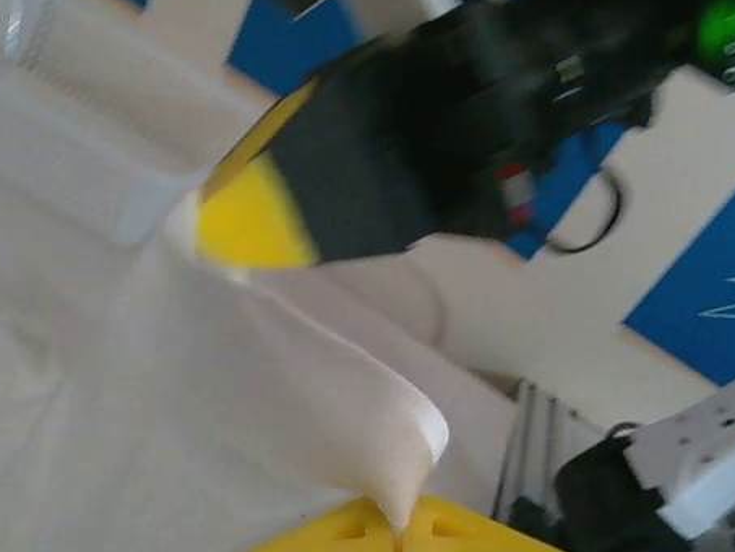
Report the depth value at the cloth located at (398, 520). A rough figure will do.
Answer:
The cloth located at (398, 520) sits about 8 centimetres away.
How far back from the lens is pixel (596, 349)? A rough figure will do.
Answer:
Its depth is about 73 centimetres.
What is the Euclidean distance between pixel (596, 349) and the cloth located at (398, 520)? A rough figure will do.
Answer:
My estimate is 70 centimetres.
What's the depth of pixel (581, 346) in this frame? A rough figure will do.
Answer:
Around 73 centimetres.
